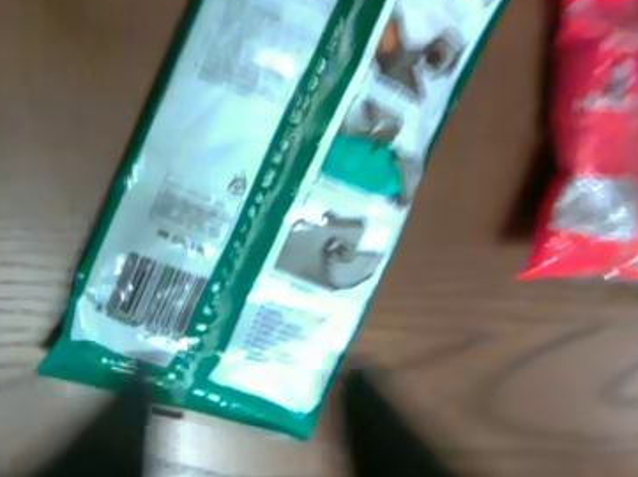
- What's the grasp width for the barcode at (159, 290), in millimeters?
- Something like 35mm.
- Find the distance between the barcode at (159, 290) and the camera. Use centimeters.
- That's 25.6cm.
